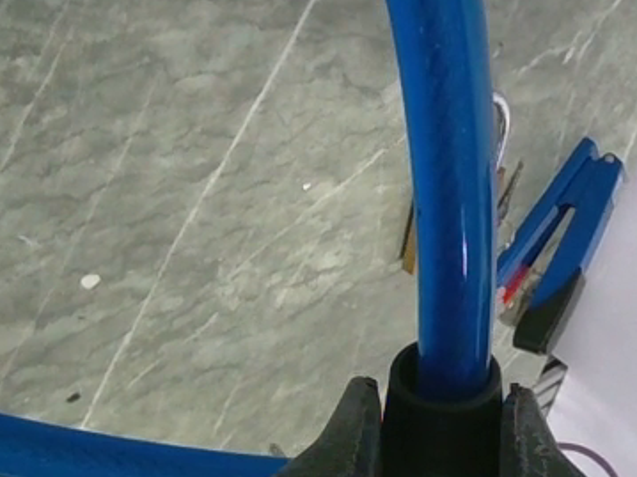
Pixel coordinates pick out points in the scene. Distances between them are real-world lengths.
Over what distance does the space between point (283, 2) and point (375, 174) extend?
4.22 inches

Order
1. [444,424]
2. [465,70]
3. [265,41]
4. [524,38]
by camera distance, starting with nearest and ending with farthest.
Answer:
[465,70], [444,424], [265,41], [524,38]

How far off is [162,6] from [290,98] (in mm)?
67

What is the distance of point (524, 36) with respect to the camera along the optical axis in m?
0.401

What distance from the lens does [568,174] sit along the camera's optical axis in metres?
0.513

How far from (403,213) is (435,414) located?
0.937ft

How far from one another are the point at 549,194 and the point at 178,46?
1.052 feet

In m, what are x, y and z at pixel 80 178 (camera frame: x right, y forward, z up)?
(-0.072, 0.265, 0.018)

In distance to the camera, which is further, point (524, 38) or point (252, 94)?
point (524, 38)

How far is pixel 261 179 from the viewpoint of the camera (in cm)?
31.9

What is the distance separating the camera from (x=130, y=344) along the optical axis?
0.315m

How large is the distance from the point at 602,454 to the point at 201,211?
59.4cm

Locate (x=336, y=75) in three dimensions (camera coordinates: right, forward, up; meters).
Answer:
(0.009, 0.321, 0.065)

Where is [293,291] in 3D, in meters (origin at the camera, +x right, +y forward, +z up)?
(-0.010, 0.370, -0.025)

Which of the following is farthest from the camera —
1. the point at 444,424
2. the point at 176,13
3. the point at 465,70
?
the point at 176,13

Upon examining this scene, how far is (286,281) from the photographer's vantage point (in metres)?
0.364

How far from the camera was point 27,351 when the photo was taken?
284 millimetres

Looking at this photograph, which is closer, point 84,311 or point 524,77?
point 84,311

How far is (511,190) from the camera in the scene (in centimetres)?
47.5

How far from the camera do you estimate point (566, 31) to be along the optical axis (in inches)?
16.90

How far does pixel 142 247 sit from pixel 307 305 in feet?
0.358

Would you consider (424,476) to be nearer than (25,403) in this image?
Yes

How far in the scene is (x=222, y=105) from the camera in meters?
0.289
